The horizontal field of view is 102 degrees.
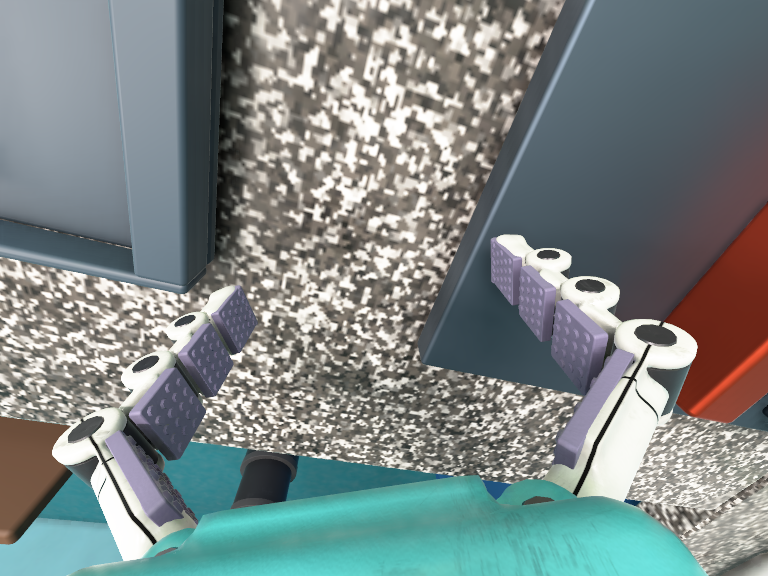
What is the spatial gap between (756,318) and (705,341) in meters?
0.024

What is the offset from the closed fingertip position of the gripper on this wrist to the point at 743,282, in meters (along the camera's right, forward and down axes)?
(0.194, 0.013, 0.000)

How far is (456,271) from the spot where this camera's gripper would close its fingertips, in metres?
0.062

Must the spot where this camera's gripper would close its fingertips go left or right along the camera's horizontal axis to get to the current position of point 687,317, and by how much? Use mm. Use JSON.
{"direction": "right", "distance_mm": 185}

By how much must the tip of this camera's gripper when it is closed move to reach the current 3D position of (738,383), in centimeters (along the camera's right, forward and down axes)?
(18.8, 1.0, 5.1)

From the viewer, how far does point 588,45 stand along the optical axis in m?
0.127

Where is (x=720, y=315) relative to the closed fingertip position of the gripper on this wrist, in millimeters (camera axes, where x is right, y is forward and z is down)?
(189, 19, 18)

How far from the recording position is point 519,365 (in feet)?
0.696

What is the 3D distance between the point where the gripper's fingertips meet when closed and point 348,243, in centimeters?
5.1

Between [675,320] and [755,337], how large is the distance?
3.7cm

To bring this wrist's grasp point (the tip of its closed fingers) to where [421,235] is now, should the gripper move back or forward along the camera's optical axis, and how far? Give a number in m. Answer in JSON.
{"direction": "forward", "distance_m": 0.042}

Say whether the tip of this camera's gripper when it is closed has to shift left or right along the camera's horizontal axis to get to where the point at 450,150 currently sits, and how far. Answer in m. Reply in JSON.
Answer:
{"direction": "right", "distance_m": 0.043}

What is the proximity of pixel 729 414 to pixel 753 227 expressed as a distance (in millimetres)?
101

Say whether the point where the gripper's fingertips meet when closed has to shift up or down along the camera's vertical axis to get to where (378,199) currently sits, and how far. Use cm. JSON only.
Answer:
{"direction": "up", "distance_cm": 4.8}

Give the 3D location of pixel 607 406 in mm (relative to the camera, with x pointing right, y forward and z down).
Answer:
(44, 62, 23)

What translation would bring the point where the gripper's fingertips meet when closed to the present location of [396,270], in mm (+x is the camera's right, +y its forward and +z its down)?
(16, 53, -9)

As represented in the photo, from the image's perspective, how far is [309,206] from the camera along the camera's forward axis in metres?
0.180

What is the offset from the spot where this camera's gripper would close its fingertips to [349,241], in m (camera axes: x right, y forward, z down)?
(-0.013, 0.042, -0.026)

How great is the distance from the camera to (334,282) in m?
0.205

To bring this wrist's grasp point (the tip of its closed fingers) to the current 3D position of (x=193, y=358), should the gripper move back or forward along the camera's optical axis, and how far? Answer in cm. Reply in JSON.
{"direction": "back", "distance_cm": 4.1}
